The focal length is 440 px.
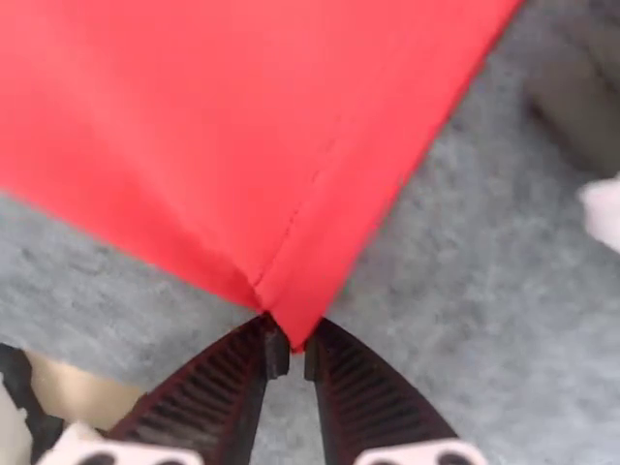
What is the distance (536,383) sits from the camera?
0.437 feet

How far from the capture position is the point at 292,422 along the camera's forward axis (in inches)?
5.61

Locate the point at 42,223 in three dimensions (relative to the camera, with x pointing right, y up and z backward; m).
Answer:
(-0.072, 0.003, -0.115)

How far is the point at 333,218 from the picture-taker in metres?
0.108

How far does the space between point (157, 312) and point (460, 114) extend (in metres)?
0.097

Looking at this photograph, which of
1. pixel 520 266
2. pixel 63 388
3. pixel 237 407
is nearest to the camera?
pixel 237 407

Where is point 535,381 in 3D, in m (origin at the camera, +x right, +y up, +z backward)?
(0.066, -0.045, -0.133)

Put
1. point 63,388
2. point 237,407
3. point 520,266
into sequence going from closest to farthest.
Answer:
point 237,407 < point 520,266 < point 63,388

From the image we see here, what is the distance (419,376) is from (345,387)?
5.0cm

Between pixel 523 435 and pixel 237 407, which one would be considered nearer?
pixel 237 407

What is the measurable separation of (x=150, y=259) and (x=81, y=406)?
6.5cm

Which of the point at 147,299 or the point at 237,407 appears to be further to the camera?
the point at 147,299

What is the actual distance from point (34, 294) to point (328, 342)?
0.085 metres

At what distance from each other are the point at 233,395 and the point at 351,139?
0.061 meters

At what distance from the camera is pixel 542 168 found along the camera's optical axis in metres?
0.105

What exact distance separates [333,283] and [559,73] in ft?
0.224

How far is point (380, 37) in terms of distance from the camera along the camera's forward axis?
0.311 ft

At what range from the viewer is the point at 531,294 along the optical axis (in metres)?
0.120

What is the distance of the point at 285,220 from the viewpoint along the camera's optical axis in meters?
0.111

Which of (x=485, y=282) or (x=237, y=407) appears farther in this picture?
(x=485, y=282)

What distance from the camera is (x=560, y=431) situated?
0.464ft

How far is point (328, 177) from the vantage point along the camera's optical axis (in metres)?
0.104

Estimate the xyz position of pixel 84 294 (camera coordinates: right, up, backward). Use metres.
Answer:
(-0.066, -0.017, -0.124)
